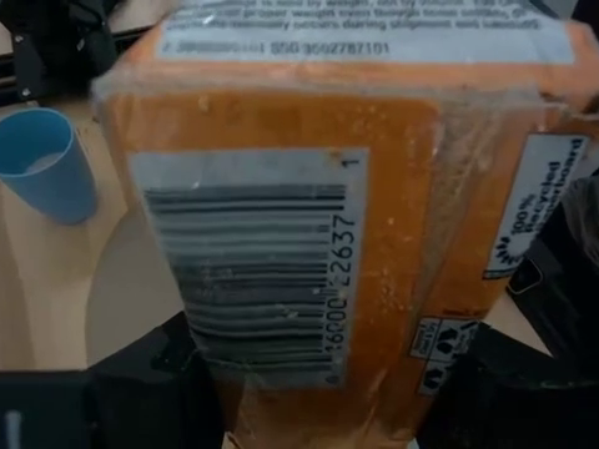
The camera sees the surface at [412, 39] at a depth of 46 mm.
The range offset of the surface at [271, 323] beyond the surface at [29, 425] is 27 mm.
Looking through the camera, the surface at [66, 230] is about 404 mm away.
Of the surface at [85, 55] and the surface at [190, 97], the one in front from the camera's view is the surface at [190, 97].
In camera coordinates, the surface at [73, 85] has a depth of 476 mm.
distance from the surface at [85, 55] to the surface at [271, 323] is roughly 537 mm
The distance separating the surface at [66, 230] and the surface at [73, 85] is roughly 192 mm.
